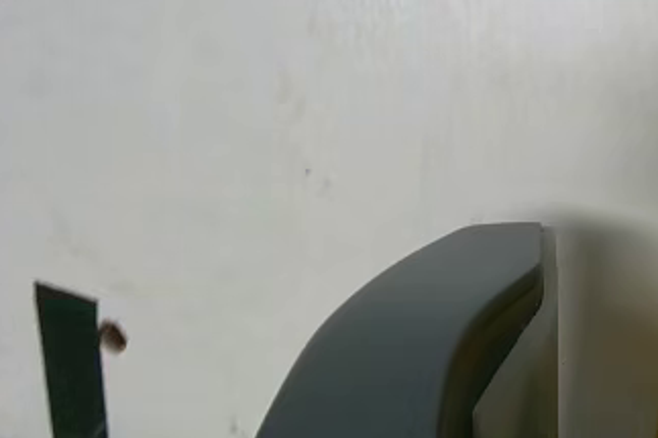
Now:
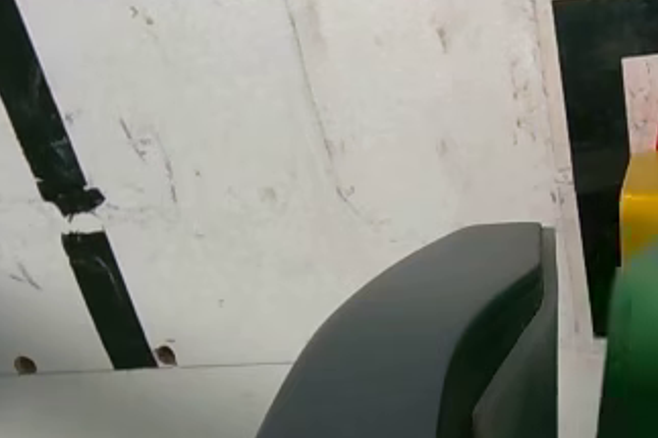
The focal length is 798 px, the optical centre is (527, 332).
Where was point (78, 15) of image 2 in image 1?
[167, 404]
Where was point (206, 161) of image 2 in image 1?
out of view
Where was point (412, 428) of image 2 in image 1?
on the gripper
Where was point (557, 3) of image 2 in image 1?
out of view
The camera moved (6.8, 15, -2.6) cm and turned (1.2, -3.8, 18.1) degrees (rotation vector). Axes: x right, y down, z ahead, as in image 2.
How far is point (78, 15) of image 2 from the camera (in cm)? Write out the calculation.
In image 1: (167, 404)
Lens distortion: small
Without the rotation = (167, 404) rotated by (-1.2, 3.8, -18.1) degrees = (268, 516)
Shift in y = 516 − 15 = 501 px
Pixels from centre = 516 − 332 = 184 px
Depth = (focal length × move down − pixels from centre × move ahead) ÷ shift = (798 × 15 − 184 × (-2.6)) ÷ 501 = (11970 − (-478.4)) ÷ 501 = 12448.4 ÷ 501 = 24.8 cm
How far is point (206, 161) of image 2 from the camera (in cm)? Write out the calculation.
In image 1: out of view, so can't triangulate
Depth ≈ 26.0 cm
